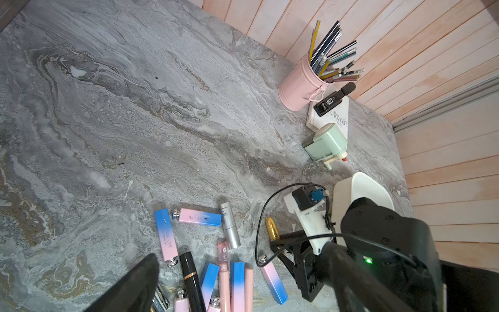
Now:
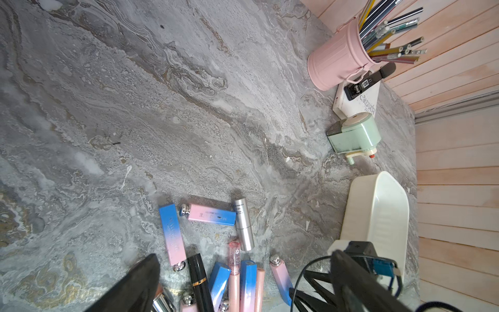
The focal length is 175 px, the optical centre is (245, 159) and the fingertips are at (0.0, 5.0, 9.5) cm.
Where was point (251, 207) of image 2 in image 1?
[237, 212]
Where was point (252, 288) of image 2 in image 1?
[241, 285]
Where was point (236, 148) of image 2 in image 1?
[220, 162]
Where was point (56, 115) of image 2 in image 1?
[78, 145]
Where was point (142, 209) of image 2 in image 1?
[141, 215]
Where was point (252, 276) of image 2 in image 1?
[240, 273]
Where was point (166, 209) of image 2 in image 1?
[159, 213]
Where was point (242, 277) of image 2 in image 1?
[231, 275]
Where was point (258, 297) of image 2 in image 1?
[248, 295]
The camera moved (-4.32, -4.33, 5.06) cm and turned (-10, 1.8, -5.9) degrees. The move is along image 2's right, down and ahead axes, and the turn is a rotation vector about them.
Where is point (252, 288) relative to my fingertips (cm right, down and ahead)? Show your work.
Match in image 1: (241, 285)
Lens distortion: small
Corrected for the turn = (241, 285) rotated by (10, -1.8, 5.9) degrees = (226, 242)
Disparity in y = 242 - 288 = -46 px
Pixels from centre = 242 - 159 = 83 px
Depth = (focal length × move down - pixels from centre × move ahead) / disparity = (175 × (-4.33) - 83 × 5.06) / (-46) = (-757.75 - 419.98) / (-46) = -1177.73 / (-46) = 25.6 cm
Right of the camera ≈ 1.1 cm
Down from the camera ≈ 17.6 cm
Offset = (right, down, depth) - fingertips = (1.1, 17.6, 25.6) - (0.0, 5.0, 9.5) = (1.1, 12.6, 16.1) cm
Would closing now pinch that exact spot? no
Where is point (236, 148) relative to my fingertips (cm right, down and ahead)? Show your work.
Match in image 1: (220, 162)
Lens distortion: small
Corrected for the turn = (220, 162) rotated by (10, -1.8, 5.9) degrees = (215, 128)
Disparity in x = 215 - 236 = -21 px
Pixels from centre = 215 - 245 = -30 px
Depth = (focal length × move right - pixels from centre × move ahead) / disparity = (175 × (-4.32) - (-30) × 5.06) / (-21) = (-756 - (-151.8)) / (-21) = -604.2 / (-21) = 28.8 cm
Right of the camera = (x - centre x) × depth / focal length = (236 - 245) × 28.8 / 175 = -1.5 cm
Down from the camera = (y - centre y) × depth / focal length = (148 - 159) × 28.8 / 175 = -1.8 cm
Offset = (right, down, depth) - fingertips = (-1.5, -1.8, 28.8) - (0.0, 5.0, 9.5) = (-1.5, -6.8, 19.3) cm
Would closing now pinch that exact spot? no
